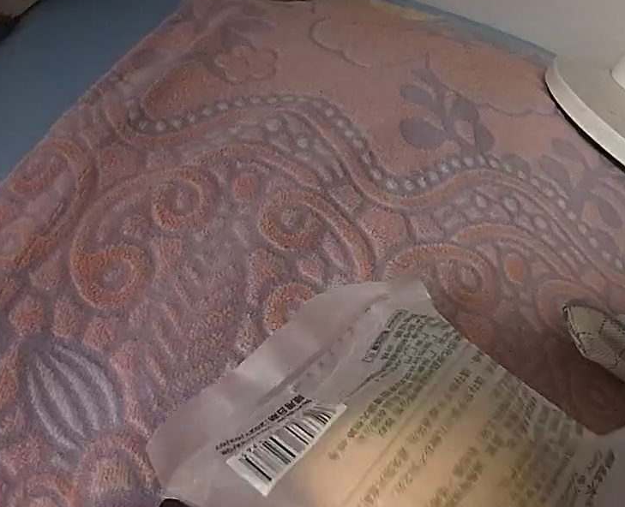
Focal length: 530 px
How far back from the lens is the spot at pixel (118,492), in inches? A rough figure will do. The camera is 4 in from the spot at pixel (118,492).
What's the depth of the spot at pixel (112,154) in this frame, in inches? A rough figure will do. 7 in or so.
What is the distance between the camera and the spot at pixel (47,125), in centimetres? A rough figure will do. Maybe 20 cm.
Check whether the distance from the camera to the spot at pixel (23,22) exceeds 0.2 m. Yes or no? Yes
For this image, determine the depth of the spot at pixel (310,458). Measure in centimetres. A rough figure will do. That's 10 cm.
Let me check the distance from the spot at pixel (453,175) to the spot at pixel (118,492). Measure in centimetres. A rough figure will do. Around 17 cm.
